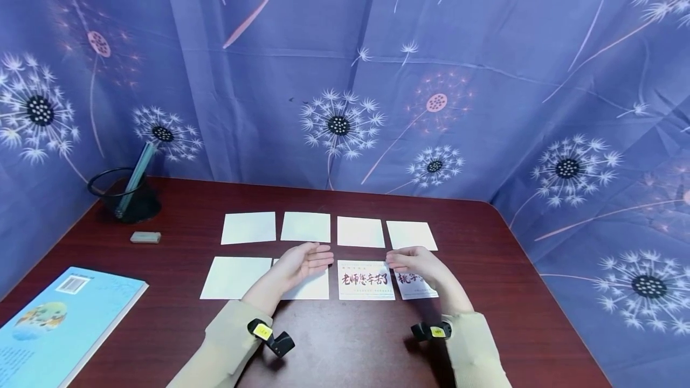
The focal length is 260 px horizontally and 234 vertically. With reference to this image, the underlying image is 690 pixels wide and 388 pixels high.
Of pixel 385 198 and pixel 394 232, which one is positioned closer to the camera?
pixel 394 232

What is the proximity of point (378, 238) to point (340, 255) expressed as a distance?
104 mm

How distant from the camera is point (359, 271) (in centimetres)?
53.1

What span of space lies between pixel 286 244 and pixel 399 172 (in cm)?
34.0

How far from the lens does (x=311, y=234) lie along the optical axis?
0.579 metres

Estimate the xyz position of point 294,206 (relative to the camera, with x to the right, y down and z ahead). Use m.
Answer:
(-0.117, 0.036, 0.641)

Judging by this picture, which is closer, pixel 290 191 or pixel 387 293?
pixel 387 293

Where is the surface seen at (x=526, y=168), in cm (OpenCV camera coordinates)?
(48.2, -7.4, 66.5)

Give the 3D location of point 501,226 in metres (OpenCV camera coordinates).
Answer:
(0.432, 0.099, 0.689)

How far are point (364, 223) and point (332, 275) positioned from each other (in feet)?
0.547

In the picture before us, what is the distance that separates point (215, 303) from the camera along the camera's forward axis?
1.448 ft

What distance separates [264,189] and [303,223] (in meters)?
0.169

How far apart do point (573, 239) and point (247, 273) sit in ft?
2.170

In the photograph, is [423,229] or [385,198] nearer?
[423,229]

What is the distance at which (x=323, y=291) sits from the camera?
1.593 feet

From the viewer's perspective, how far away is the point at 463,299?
1.311ft

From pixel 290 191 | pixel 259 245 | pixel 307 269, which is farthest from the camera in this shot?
pixel 290 191

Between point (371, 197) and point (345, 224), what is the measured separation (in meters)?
0.146

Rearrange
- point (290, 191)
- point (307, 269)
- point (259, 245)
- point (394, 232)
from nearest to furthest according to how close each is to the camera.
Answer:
point (307, 269)
point (259, 245)
point (394, 232)
point (290, 191)

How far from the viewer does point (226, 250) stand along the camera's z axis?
517 mm

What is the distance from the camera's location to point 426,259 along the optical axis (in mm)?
447

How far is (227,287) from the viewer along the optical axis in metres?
0.461

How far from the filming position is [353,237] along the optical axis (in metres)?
0.589
